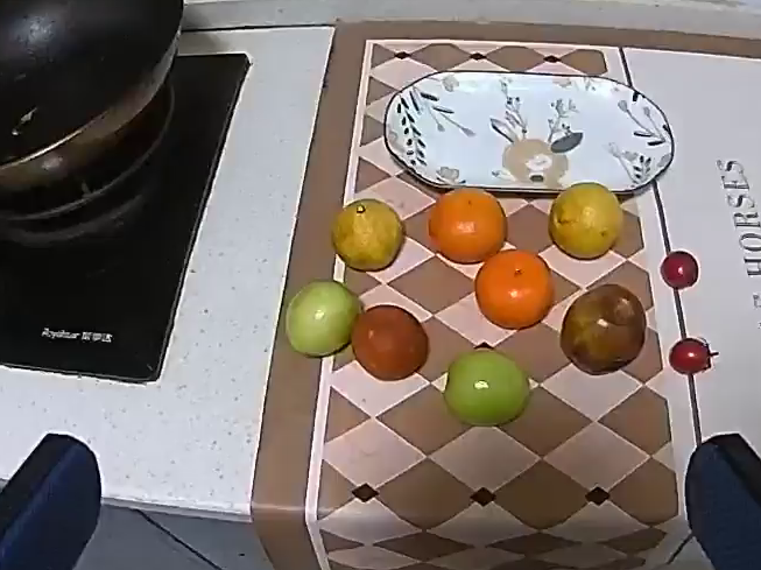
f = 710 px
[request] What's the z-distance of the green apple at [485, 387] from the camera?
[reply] 48.2 cm
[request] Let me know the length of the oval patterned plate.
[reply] 27.7 cm
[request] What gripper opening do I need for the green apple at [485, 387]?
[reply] 5.9 cm
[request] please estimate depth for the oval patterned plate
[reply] 68.3 cm
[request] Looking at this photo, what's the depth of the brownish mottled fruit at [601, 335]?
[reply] 49.5 cm
